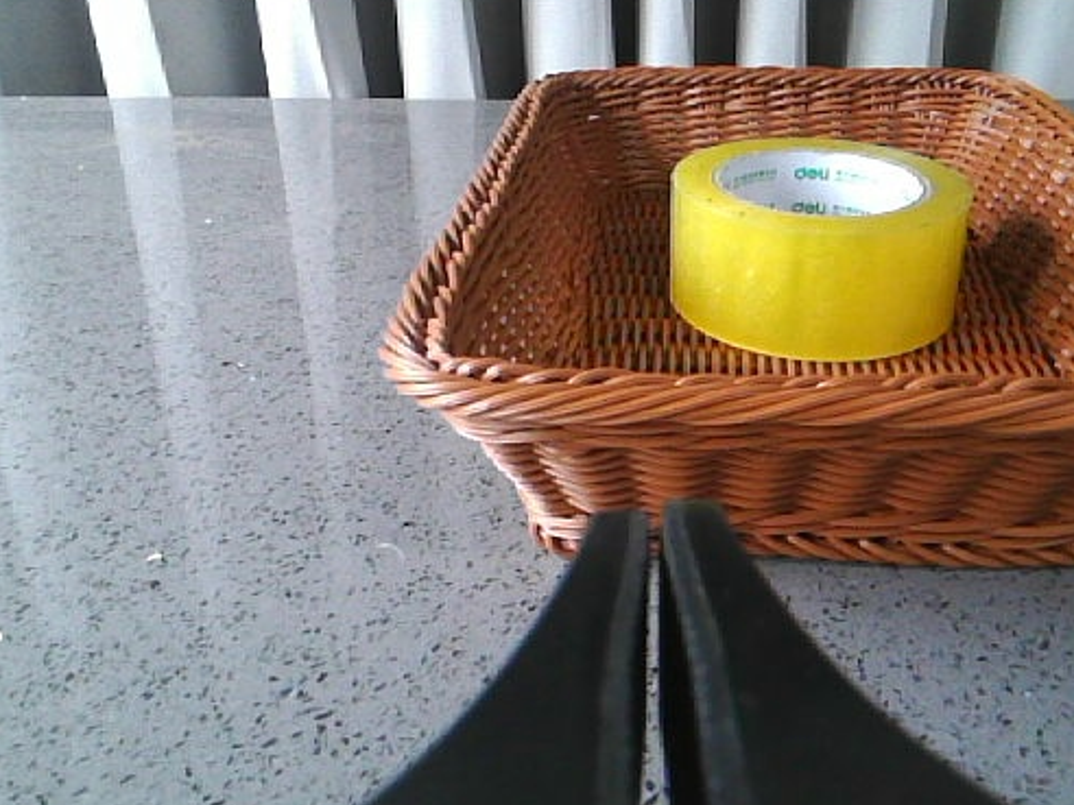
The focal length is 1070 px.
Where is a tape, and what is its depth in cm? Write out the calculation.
Pixel: (815, 247)
Endpoints: (672, 235), (961, 262)
Apparent size = √((961 - 672)² + (262 - 235)²) = 290 px
True size ≈ 10.7 cm
Distance = focal length · true size / apparent size = 1070 · 10.7 / 290 = 39.5 cm
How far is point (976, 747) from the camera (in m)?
0.241
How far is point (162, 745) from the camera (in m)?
0.241
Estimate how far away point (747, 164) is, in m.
0.432
